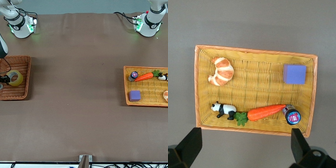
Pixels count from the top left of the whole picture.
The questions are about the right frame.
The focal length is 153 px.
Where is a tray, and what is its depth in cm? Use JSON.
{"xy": [197, 86], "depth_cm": 50.2}
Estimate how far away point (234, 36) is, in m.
0.537
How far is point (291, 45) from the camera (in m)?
0.543
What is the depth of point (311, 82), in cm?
50.5
